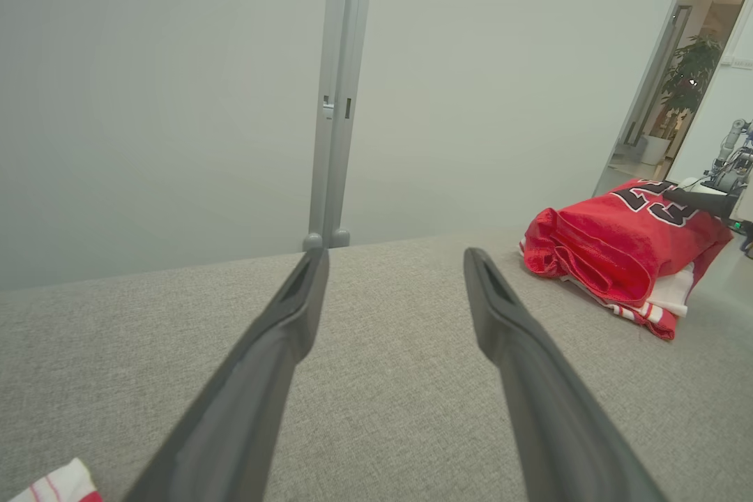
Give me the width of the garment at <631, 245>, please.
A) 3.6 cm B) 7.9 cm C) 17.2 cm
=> C)
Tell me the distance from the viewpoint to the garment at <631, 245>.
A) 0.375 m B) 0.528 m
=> A)
